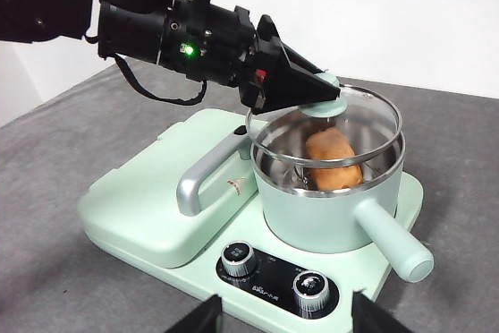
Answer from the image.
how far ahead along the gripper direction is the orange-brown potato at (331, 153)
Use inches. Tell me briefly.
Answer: Looks like 11.5 inches.
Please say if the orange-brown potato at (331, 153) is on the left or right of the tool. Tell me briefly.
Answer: Confirmed: right.
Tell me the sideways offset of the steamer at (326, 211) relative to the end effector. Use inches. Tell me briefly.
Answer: Approximately 1.5 inches to the right.
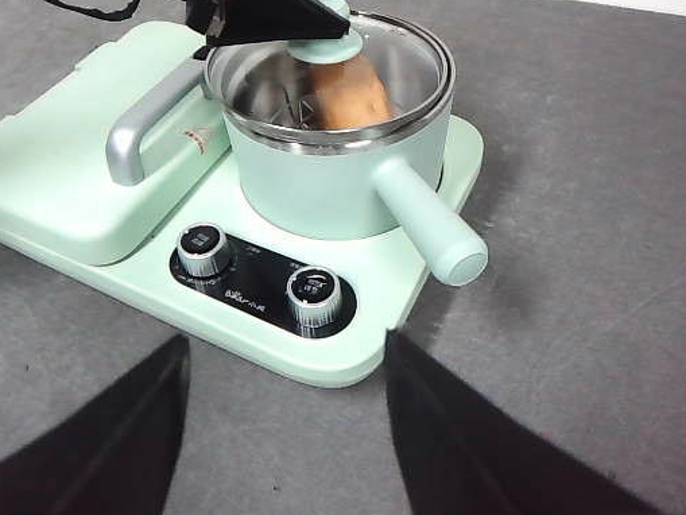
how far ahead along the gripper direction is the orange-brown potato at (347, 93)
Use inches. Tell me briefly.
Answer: Looks like 11.5 inches.
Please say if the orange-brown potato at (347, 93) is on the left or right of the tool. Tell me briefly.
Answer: Confirmed: right.
